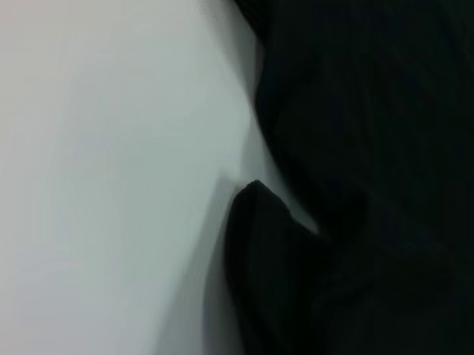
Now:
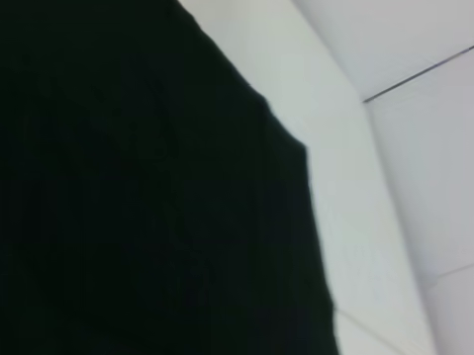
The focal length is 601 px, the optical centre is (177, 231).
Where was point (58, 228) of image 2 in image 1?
[374, 150]
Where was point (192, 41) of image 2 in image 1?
out of view
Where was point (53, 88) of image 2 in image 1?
[352, 11]
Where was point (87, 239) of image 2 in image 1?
[398, 162]
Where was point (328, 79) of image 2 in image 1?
out of view
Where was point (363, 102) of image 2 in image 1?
out of view
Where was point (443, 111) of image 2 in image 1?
out of view
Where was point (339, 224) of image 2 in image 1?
out of view
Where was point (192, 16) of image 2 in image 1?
out of view
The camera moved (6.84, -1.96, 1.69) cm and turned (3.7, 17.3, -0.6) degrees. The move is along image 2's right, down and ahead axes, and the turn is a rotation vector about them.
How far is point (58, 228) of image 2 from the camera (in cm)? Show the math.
Same point in image 1: (374, 150)
Lens distortion: small
Without the rotation = (374, 150) rotated by (-3.7, -17.3, 0.6) degrees = (186, 194)
Shift in x = 186 − 58 = 128 px
Pixels from centre = 186 − 177 = 9 px
Depth = (focal length × move right − pixels from centre × move ahead) / shift = (601 × 6.84 − 9 × 1.69) / 128 = (4110.84 − 15.21) / 128 = 4095.63 / 128 = 32.0 cm
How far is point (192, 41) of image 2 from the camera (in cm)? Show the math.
Same point in image 1: out of view, so can't triangulate
Depth ≈ 60.4 cm
